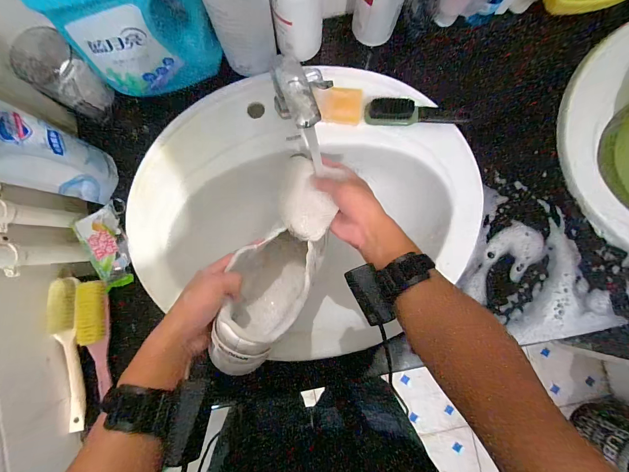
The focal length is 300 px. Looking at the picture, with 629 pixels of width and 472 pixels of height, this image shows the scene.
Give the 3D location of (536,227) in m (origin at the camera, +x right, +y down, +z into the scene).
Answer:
(0.358, -0.013, 0.488)

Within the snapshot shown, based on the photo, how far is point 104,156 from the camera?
1.481 feet

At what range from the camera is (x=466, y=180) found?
483 millimetres

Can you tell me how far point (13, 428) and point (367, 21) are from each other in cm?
71.4

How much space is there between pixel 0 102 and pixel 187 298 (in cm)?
28.9

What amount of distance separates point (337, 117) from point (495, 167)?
0.886ft

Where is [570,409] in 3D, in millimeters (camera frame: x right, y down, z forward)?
(1037, 702, 1225)

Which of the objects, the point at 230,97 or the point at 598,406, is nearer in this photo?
the point at 230,97

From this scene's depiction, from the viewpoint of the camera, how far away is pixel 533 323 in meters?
0.481

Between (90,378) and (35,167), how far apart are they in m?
0.310

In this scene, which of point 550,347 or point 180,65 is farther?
point 550,347

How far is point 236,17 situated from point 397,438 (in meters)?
0.592

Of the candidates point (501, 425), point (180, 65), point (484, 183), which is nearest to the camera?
point (501, 425)

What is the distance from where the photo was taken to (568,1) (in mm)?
462

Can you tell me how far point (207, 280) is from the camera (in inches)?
13.28

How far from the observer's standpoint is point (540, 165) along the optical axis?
493 mm

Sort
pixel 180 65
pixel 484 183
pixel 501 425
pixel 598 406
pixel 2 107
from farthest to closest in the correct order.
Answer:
pixel 598 406, pixel 484 183, pixel 180 65, pixel 2 107, pixel 501 425

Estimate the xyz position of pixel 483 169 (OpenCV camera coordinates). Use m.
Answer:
(0.278, -0.110, 0.497)

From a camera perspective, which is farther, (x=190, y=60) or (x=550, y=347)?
(x=550, y=347)

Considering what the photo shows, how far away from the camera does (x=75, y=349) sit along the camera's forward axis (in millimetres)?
455

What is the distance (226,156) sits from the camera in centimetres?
48.8

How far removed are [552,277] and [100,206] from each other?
72.6cm

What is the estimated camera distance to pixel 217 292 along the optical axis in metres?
0.337
